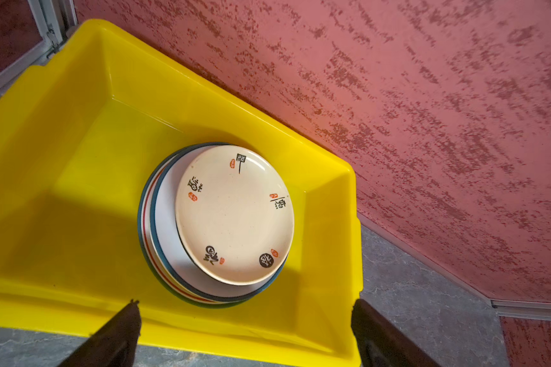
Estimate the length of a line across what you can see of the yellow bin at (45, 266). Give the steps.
True size ≈ 24.7 cm
Edge pixels: (141, 343), (179, 64)
Size in pixels = sqrt((179 - 141)^2 + (343 - 64)^2) = 282 px
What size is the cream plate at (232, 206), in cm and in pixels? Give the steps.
True size ≈ 15.1 cm
Edge pixels: (219, 146), (249, 283)
Size in pixels = sqrt((249 - 219)^2 + (283 - 146)^2) = 140 px
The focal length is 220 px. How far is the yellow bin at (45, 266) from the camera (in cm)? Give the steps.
Distance = focal length * true size / size in pixels = 220 * 24.7 / 282 = 19.3 cm
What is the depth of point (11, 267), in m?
0.197
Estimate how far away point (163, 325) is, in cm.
16.2
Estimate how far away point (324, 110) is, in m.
0.305
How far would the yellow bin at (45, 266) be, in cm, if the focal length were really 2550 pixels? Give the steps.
Distance = focal length * true size / size in pixels = 2550 * 24.7 / 282 = 223.4 cm
